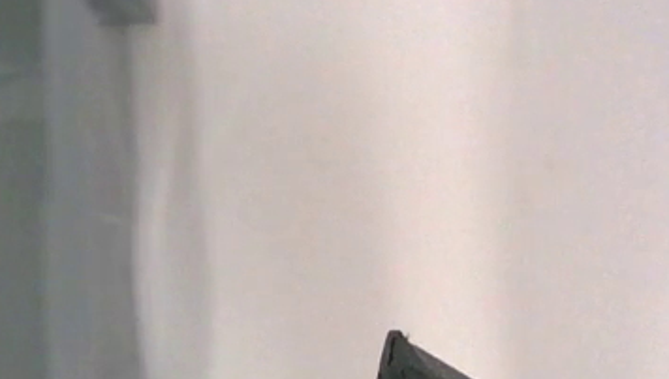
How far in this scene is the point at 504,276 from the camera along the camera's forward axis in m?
0.44

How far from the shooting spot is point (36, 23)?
0.44 meters

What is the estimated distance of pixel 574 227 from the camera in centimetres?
44.7

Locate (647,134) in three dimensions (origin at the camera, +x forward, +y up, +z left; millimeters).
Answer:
(453, 26, -155)

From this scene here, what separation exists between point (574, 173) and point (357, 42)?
130 mm

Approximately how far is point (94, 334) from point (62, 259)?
0.095 feet

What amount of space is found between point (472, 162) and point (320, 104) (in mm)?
85

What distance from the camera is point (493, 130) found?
1.475 feet

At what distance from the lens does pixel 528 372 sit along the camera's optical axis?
43.8 cm

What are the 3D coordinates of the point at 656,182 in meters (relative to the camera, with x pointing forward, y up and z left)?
(0.451, 0.002, -0.159)

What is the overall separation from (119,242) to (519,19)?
23.8 cm

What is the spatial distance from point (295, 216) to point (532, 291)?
0.13 m

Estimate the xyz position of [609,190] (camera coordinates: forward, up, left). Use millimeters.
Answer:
(449, -2, -137)

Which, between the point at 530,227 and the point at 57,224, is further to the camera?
the point at 530,227

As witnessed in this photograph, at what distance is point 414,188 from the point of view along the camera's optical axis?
445mm

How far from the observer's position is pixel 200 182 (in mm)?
440

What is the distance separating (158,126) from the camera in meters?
0.44

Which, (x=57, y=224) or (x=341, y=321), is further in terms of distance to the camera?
(x=341, y=321)

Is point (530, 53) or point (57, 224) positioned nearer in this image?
point (57, 224)

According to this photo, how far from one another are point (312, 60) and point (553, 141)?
131 millimetres

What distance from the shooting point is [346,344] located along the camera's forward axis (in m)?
0.43
